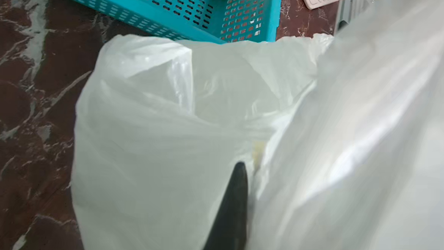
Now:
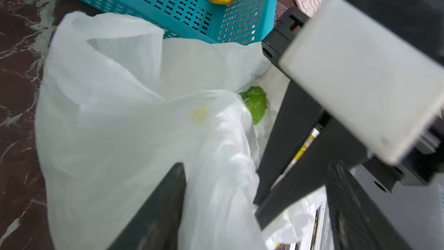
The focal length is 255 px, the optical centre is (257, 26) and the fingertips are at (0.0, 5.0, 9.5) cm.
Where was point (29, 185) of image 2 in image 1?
[33, 200]
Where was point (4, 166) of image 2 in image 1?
[4, 182]
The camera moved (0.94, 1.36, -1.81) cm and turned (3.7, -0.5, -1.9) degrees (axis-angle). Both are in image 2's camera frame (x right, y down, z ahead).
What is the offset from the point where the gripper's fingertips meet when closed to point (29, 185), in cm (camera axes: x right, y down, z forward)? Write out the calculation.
Match in image 1: (33, 200)
Lens distortion: small
Corrected for the turn = (33, 200) rotated by (-3.7, 0.5, 1.9) degrees = (20, 216)
Shift in y = 216 - 185 = 31 px
Pixels from centre = 216 - 26 = 190 px
Depth = (focal length * move down - pixels from centre * move ahead) / shift = (255 * 1.36 - 190 * (-1.81)) / 31 = (346.8 - (-343.9)) / 31 = 690.7 / 31 = 22.3 cm
Right of the camera ≈ -19.9 cm
Down from the camera ≈ 13.0 cm
Offset = (right, down, depth) - fingertips = (-19.9, 13.0, 22.3) - (0.0, 5.0, 9.5) = (-19.9, 8.0, 12.8) cm
Would the fingertips close on that exact spot? no
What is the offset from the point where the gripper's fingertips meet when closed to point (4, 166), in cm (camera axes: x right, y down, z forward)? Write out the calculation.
Match in image 1: (4, 182)
Lens distortion: small
Corrected for the turn = (4, 182) rotated by (-3.7, 0.5, 1.9) degrees = (-8, 195)
Shift in y = 195 - 166 = 29 px
Pixels from centre = 195 - 26 = 169 px
Depth = (focal length * move down - pixels from centre * move ahead) / shift = (255 * 1.36 - 169 * (-1.81)) / 29 = (346.8 - (-305.89)) / 29 = 652.69 / 29 = 22.5 cm
Right of the camera ≈ -22.3 cm
Down from the camera ≈ 11.6 cm
Offset = (right, down, depth) - fingertips = (-22.3, 11.6, 22.5) - (0.0, 5.0, 9.5) = (-22.3, 6.6, 13.0) cm
Would the fingertips close on that exact spot? no
